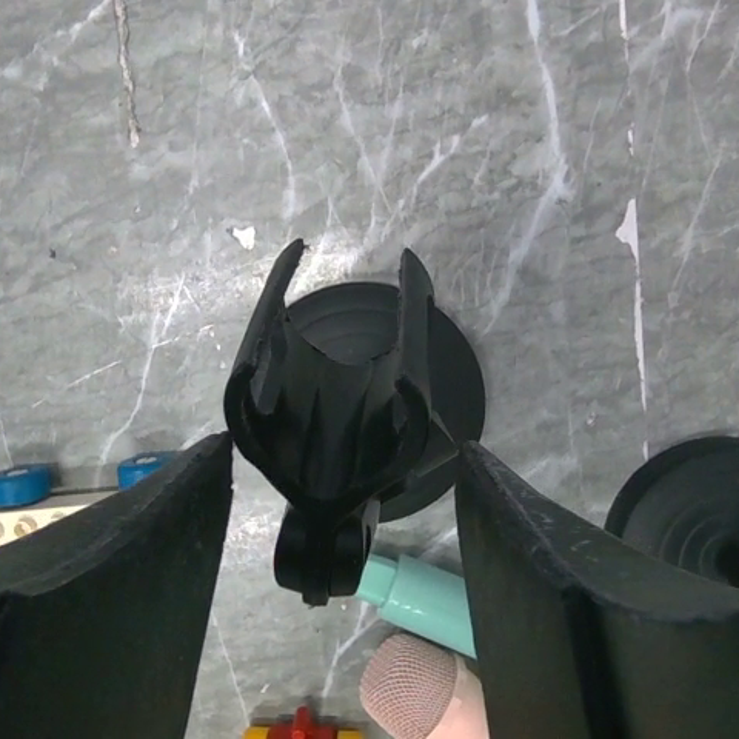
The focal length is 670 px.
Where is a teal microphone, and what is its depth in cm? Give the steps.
Location: (410, 588)
Endpoints: (411, 631), (438, 568)
Apparent size = sqrt((438 - 411)^2 + (631 - 568)^2) = 69 px
Real size ≈ 3.1 cm
Depth = focal length * real size / apparent size = 670 * 3.1 / 69 = 30.1 cm
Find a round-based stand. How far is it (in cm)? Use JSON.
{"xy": [722, 508], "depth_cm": 30.9}
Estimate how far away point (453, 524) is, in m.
0.33
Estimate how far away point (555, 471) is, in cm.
32.5
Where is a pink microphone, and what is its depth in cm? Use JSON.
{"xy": [422, 696], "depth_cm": 29.9}
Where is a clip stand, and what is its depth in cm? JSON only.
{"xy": [354, 385], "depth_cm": 15.1}
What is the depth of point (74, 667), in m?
0.07
